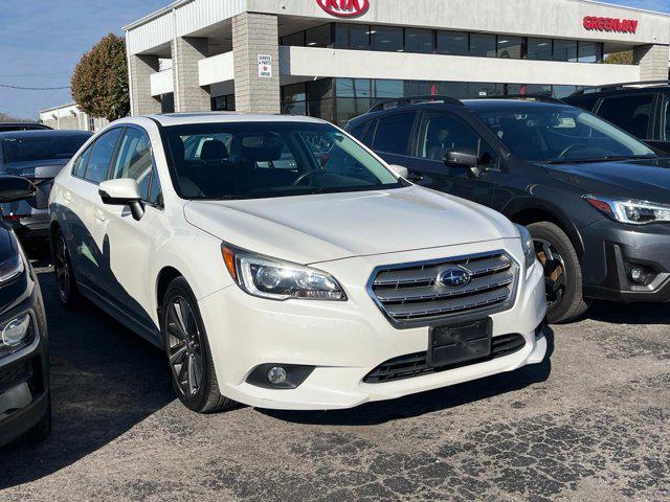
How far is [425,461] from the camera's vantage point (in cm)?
323

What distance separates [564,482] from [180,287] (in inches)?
80.4

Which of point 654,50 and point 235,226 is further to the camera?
point 654,50

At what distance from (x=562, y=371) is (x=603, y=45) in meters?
39.6

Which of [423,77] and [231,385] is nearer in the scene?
[231,385]

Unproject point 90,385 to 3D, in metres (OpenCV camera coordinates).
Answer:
(-1.48, 0.81, 4.37)

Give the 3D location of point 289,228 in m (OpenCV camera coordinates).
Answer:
(-0.22, -0.11, 3.57)

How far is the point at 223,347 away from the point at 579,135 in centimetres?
411

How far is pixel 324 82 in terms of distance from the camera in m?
30.2

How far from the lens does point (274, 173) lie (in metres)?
4.54

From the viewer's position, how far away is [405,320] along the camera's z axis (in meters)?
3.29

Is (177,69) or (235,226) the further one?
(177,69)

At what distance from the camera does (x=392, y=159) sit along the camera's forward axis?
22.2 ft

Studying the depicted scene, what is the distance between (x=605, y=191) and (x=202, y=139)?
8.92 ft

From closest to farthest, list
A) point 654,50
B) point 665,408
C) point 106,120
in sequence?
point 665,408
point 654,50
point 106,120

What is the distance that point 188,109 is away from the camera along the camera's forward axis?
105 feet

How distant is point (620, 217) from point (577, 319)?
0.95 metres

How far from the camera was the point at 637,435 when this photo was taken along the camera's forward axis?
3451mm

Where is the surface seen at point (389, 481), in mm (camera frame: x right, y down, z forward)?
(232, 975, 3057)

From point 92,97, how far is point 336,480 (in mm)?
55982

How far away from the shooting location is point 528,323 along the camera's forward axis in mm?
3668

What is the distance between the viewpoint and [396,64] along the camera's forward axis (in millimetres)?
31312

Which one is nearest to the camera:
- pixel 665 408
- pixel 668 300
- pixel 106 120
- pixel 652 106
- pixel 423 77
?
pixel 665 408
